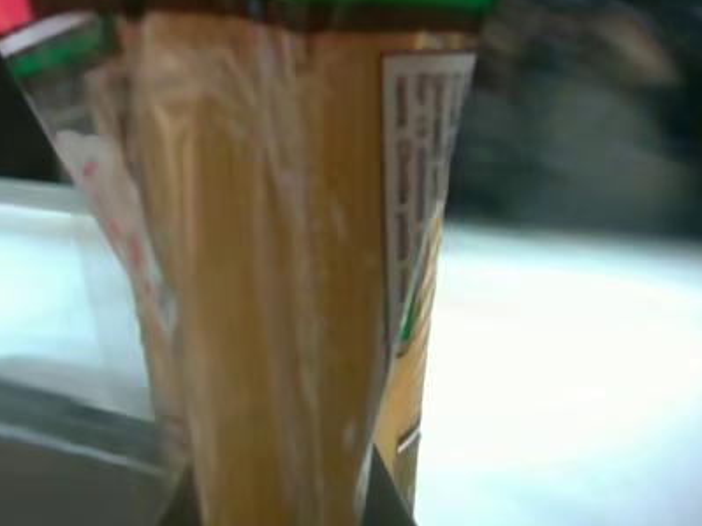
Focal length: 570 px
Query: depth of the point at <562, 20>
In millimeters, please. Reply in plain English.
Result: The estimated depth of the point at <562, 20> from the camera is 405 mm.
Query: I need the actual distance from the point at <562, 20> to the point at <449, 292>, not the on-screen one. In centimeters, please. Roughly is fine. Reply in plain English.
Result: The point at <562, 20> and the point at <449, 292> are 21 cm apart.
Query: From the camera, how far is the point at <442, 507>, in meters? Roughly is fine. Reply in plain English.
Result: In this image, the depth of the point at <442, 507> is roughly 0.63 m.
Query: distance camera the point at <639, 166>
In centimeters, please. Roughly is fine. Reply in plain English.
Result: The range from the camera to the point at <639, 166> is 45 cm.
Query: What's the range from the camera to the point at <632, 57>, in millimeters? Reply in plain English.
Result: Looking through the camera, the point at <632, 57> is about 410 mm away.
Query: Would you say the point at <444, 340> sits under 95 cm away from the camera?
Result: Yes.
